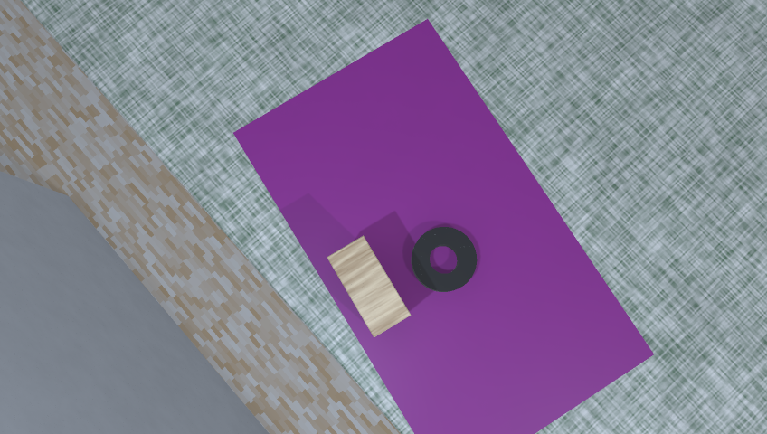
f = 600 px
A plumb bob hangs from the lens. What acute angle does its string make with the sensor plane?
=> ~81 degrees
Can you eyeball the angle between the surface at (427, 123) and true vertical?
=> ~90 degrees
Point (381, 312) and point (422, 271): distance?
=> ~5 inches
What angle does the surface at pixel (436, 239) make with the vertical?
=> ~90 degrees
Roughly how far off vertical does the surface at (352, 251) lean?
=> ~90 degrees
